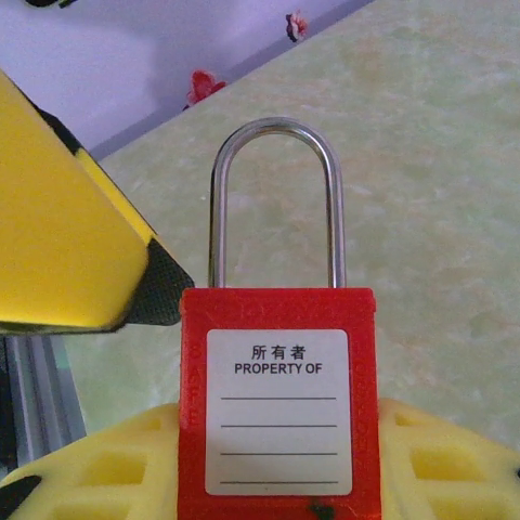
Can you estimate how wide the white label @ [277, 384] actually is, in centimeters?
2.6 cm

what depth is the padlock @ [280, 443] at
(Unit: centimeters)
7.6 cm

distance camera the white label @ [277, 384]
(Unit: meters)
0.078 m

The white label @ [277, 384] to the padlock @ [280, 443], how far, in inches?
0.4 in

